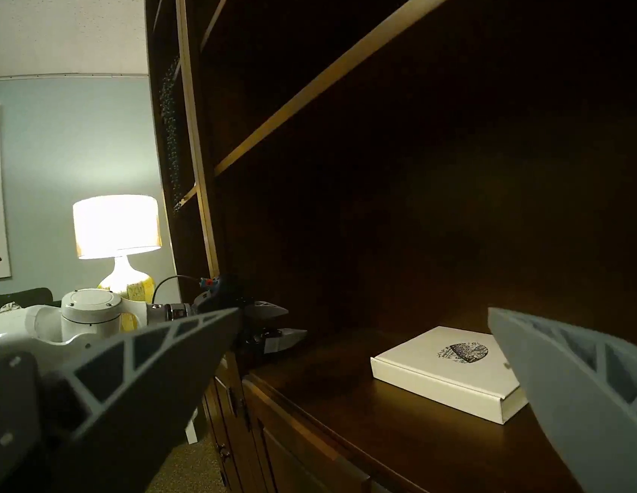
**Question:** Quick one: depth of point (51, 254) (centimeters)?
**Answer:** 258.8 centimeters

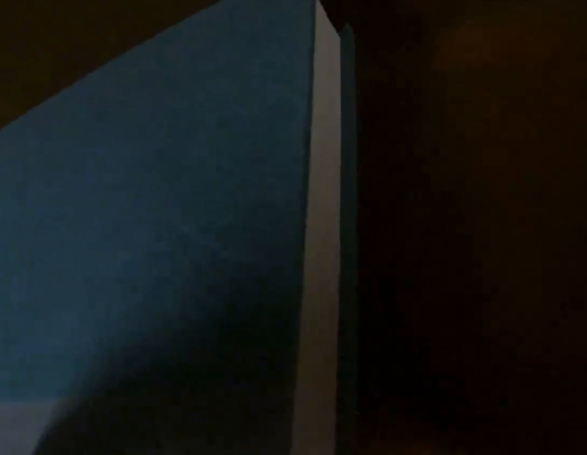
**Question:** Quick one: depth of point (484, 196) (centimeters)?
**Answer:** 15.1 centimeters

